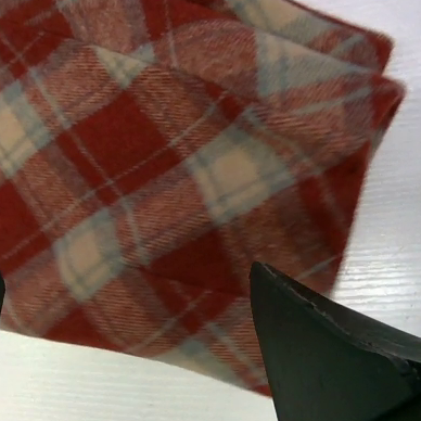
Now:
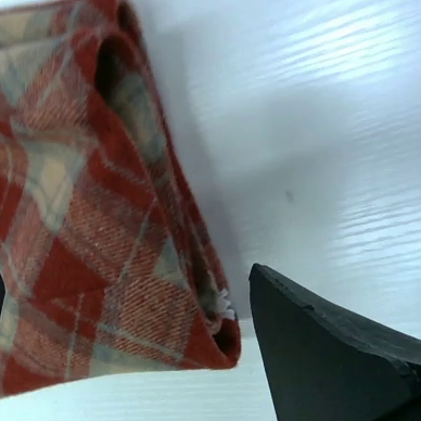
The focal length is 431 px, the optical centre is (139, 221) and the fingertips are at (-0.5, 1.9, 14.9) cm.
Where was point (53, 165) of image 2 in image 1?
[239, 160]
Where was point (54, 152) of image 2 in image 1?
[253, 150]
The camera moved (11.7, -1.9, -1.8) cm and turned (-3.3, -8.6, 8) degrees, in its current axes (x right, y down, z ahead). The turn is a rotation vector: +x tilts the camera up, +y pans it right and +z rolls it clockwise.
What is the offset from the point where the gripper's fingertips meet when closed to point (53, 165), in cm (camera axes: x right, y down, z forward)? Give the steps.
Same point in image 1: (239, 160)
Lens distortion: small
Corrected for the turn = (239, 160) rotated by (3.3, 8.6, -8) degrees = (299, 112)
Parallax in x = 299 - 53 = 246 px
Pixels from centre = 299 - 139 = 160 px
Depth = (focal length × move right - pixels from centre × move ahead) / parallax = (431 × 11.7 - 160 × (-1.8)) / 246 = (5042.7 - (-288)) / 246 = 5330.7 / 246 = 21.7 cm
Right of the camera = (x - centre x) × depth / focal length = (53 - 139) × 21.7 / 431 = -4.3 cm
Down from the camera = (y - centre y) × depth / focal length = (165 - 221) × 21.7 / 431 = -2.8 cm
From the fingertips = (right, down, depth) - fingertips = (-4.3, -2.8, 21.7) - (-0.5, 1.9, 14.9) = (-3.8, -4.7, 6.8) cm
Is that point where the fingertips would close? no
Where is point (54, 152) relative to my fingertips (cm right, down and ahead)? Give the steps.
Same point in image 1: (253, 150)
Lens distortion: small
Corrected for the turn = (253, 150) rotated by (3.3, 8.6, -8) degrees = (314, 99)
Parallax in x = 314 - 54 = 260 px
Pixels from centre = 314 - 139 = 175 px
Depth = (focal length × move right - pixels from centre × move ahead) / parallax = (431 × 11.7 - 175 × (-1.8)) / 260 = (5042.7 - (-315)) / 260 = 5357.7 / 260 = 20.6 cm
Right of the camera = (x - centre x) × depth / focal length = (54 - 139) × 20.6 / 431 = -4.1 cm
Down from the camera = (y - centre y) × depth / focal length = (152 - 221) × 20.6 / 431 = -3.3 cm
From the fingertips = (right, down, depth) - fingertips = (-4.1, -3.3, 20.6) - (-0.5, 1.9, 14.9) = (-3.6, -5.2, 5.7) cm
Is that point where the fingertips would close? no
